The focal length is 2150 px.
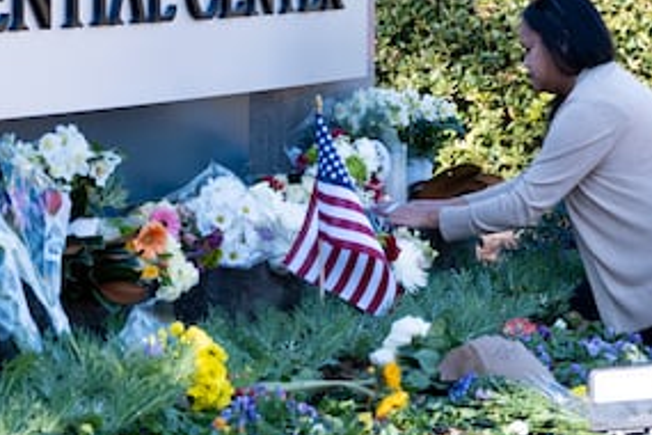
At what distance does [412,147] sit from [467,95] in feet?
8.27

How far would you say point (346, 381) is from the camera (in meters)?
5.88

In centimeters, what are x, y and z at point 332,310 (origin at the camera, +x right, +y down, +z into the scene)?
(2, 28, 659)

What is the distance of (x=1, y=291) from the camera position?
5811 mm

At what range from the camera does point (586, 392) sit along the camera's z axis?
5.83 meters

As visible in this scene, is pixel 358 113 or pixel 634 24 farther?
pixel 634 24

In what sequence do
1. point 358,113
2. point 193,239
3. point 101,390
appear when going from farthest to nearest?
1. point 358,113
2. point 193,239
3. point 101,390

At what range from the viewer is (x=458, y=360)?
597 centimetres

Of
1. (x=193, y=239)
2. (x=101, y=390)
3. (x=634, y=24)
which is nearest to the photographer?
(x=101, y=390)

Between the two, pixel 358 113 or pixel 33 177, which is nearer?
pixel 33 177

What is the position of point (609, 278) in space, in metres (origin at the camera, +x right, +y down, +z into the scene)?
(0.91, 0.19, 6.87)

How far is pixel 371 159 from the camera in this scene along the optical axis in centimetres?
746

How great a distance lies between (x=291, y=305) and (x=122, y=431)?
74.9 inches

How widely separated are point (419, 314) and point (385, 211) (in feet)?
1.42

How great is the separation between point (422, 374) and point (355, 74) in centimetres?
204

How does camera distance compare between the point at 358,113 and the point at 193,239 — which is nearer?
the point at 193,239

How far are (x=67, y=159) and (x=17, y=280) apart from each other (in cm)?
54

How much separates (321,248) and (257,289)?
0.50 metres

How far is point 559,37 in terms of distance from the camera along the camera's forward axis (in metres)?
6.73

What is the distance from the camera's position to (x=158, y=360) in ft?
17.7

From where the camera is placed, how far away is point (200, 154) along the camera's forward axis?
7256 millimetres

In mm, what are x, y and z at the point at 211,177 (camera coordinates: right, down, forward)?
(-376, -132, 7074)

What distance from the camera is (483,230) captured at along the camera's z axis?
6.81 meters
